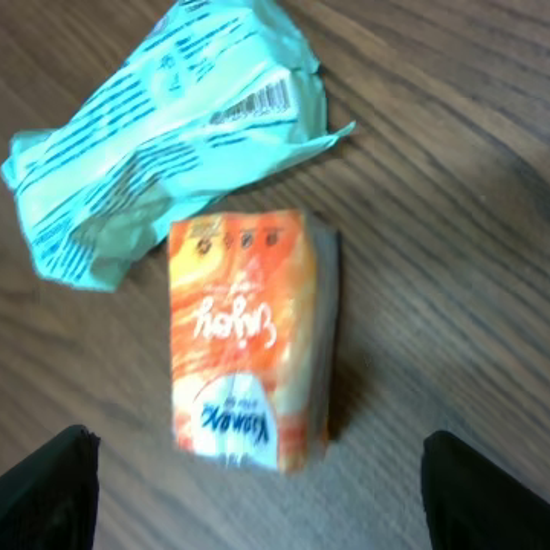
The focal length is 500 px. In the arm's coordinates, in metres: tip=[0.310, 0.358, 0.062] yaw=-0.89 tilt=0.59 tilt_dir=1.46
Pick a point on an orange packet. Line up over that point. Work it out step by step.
Orange packet: pixel (251, 260)
Spot straight below the gripper: (364, 379)
Error right in the picture: about -0.027 m
Error up in the picture: about 0.036 m
Picture right, in the arm's axes = (cos(yaw), sin(yaw)) = (cos(-0.89), sin(-0.89)) = (0.629, -0.777)
Picture up, in the arm's axes = (-sin(yaw), cos(yaw)) = (0.777, 0.629)
Move = error right * picture right + error up * picture up = -0.027 * (0.629, -0.777) + 0.036 * (0.777, 0.629) = (0.011, 0.044) m
New position = tip + move = (0.310, 0.358) + (0.011, 0.044) = (0.321, 0.402) m
Length of the move = sqrt(0.011^2 + 0.044^2) = 0.045 m
Lined up before the move (within 0.02 m)? 0.045 >= 0.02, so no
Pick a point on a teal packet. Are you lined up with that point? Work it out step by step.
Teal packet: pixel (203, 119)
Spot straight below the gripper: (364, 379)
Error right in the picture: about -0.043 m
Error up in the picture: about 0.079 m
Picture right, in the arm's axes = (cos(yaw), sin(yaw)) = (cos(-0.89), sin(-0.89)) = (0.629, -0.777)
Picture up, in the arm's axes = (-sin(yaw), cos(yaw)) = (0.777, 0.629)
Move = error right * picture right + error up * picture up = -0.043 * (0.629, -0.777) + 0.079 * (0.777, 0.629) = (0.034, 0.083) m
New position = tip + move = (0.310, 0.358) + (0.034, 0.083) = (0.344, 0.441) m
Length of the move = sqrt(0.034^2 + 0.083^2) = 0.090 m
Lined up (within 0.02 m)? 0.090 >= 0.02, so no
